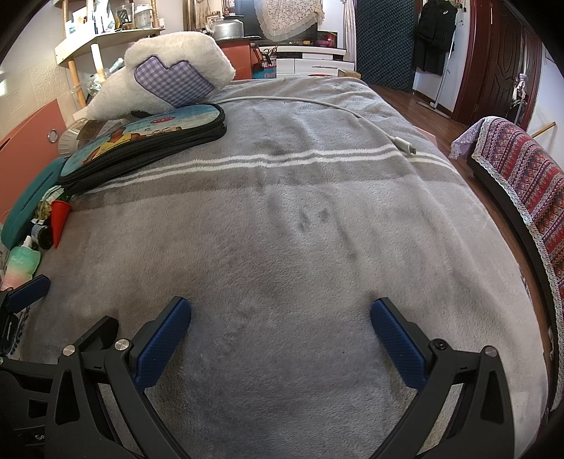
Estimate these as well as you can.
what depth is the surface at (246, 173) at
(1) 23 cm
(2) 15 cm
1
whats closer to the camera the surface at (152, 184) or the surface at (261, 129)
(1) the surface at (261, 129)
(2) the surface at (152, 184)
2
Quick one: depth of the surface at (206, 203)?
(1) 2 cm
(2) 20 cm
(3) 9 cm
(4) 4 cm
2
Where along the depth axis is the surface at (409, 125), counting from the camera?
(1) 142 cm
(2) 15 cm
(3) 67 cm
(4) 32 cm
4
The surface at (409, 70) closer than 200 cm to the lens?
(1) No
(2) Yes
1
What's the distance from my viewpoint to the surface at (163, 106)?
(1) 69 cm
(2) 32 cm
2
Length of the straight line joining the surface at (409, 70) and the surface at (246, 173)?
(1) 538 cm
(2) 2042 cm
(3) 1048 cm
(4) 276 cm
1
